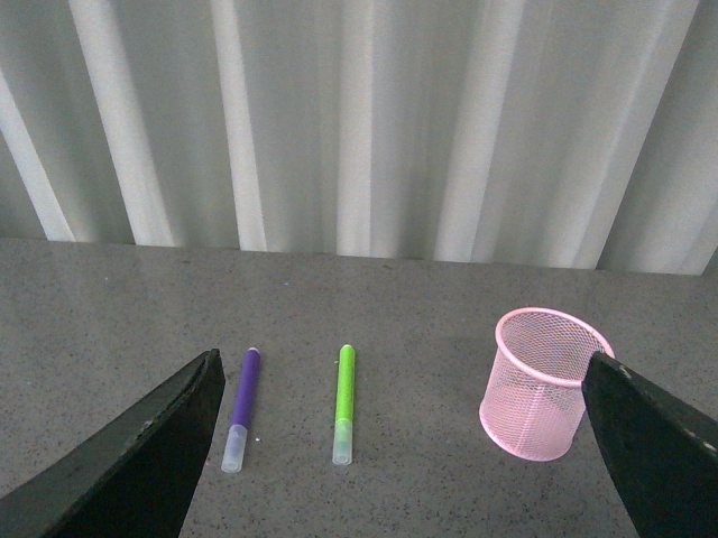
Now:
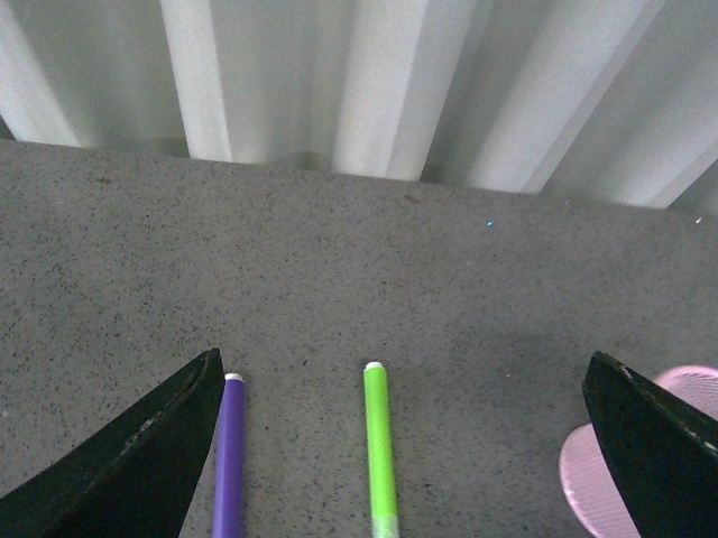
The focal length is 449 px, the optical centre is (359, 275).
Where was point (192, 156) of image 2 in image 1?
[241, 249]
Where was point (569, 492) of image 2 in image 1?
[484, 423]
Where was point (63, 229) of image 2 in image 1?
[159, 285]
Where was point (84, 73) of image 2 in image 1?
[182, 201]
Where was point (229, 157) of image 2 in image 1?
[265, 248]
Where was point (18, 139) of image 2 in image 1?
[138, 244]
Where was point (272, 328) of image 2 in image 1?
[282, 332]
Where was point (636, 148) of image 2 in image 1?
[551, 225]
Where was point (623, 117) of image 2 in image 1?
[536, 206]
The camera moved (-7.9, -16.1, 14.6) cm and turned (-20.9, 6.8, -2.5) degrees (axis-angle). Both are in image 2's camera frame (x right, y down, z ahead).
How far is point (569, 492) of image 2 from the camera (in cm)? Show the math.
Match in image 1: (484, 423)
Lens distortion: small
Without the rotation = (484, 423) rotated by (20.9, -6.8, 2.5) degrees = (420, 256)
Disparity in y = 256 - 492 = -236 px
Pixels from centre = 256 - 275 = -19 px
Depth = (focal length × move down - pixels from centre × move ahead) / disparity = (449 × (-16.1) - (-19) × 14.6) / (-236) = (-7228.9 - (-277.4)) / (-236) = -6951.5 / (-236) = 29.5 cm
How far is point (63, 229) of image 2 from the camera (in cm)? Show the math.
Match in image 1: (159, 285)
Lens distortion: small
Without the rotation = (159, 285) rotated by (20.9, -6.8, 2.5) degrees = (78, 98)
Disparity in y = 98 - 229 = -131 px
Pixels from centre = 98 - 275 = -177 px
Depth = (focal length × move down - pixels from centre × move ahead) / disparity = (449 × (-16.1) - (-177) × 14.6) / (-131) = (-7228.9 - (-2584.2)) / (-131) = -4644.7 / (-131) = 35.5 cm
